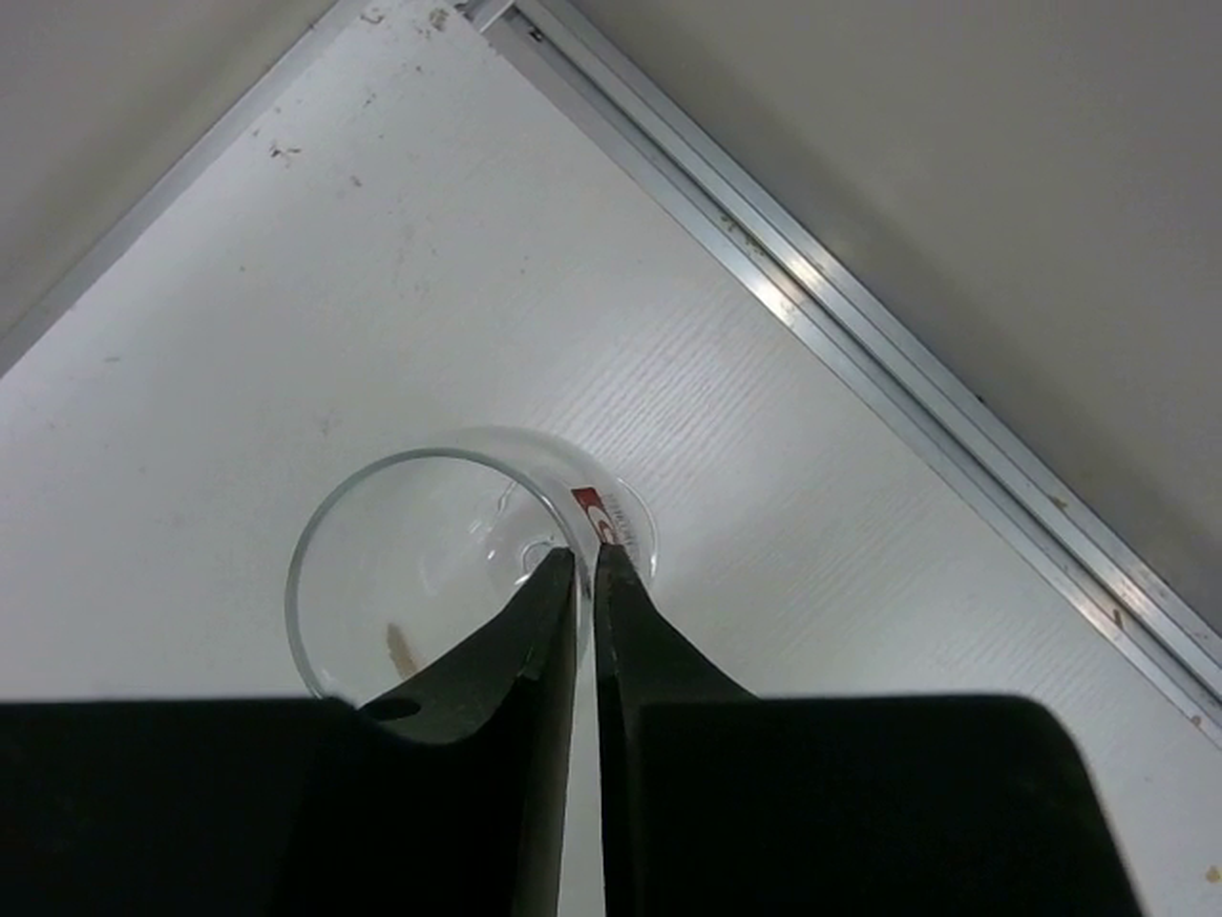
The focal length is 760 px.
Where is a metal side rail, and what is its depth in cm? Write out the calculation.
Location: (545, 39)
Edges: (840, 378), (896, 321)
Size in pixels = sqrt((896 - 840)**2 + (378 - 321)**2) = 80 px
Physical size ~ 3.8 cm
Depth = focal length * physical size / size in pixels = 760 * 3.8 / 80 = 36.1 cm
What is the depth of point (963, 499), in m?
0.33
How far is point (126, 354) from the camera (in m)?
0.37
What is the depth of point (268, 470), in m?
0.36
